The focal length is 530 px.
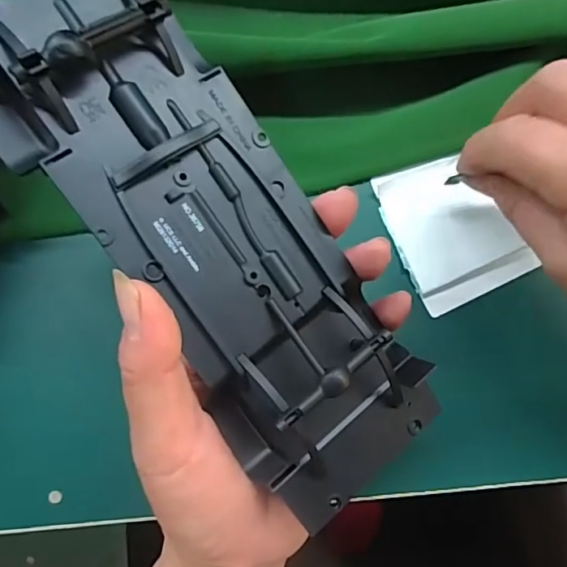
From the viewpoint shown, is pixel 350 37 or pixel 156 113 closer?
pixel 156 113

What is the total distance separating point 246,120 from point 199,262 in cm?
5.3

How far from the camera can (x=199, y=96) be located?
18.4 centimetres

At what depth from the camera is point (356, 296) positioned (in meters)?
0.213

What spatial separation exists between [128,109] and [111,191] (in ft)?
0.088

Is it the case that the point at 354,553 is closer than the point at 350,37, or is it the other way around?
the point at 350,37

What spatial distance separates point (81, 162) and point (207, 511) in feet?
0.386

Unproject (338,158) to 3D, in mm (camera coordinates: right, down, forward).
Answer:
(27, -58, 257)

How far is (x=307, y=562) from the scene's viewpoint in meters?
0.447

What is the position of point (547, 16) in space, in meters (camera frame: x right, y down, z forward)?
(0.123, -0.123, 0.254)

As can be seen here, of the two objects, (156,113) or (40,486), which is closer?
(156,113)

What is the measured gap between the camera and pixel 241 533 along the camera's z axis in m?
0.182

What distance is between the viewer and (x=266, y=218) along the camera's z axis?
18.6 cm

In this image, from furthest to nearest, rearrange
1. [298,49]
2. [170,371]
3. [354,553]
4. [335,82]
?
[354,553] > [335,82] > [298,49] > [170,371]

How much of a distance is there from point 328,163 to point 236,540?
0.557ft

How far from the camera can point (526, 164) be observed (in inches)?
7.33

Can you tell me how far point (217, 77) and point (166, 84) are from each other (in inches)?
0.70

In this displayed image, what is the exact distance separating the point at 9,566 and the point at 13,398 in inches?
35.06

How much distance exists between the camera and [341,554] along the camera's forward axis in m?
0.454

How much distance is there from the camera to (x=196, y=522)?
0.171m

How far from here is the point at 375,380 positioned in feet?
0.656

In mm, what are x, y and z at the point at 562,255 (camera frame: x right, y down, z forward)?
(103, -10, 193)

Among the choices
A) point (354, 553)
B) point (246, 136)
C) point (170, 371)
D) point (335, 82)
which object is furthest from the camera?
point (354, 553)
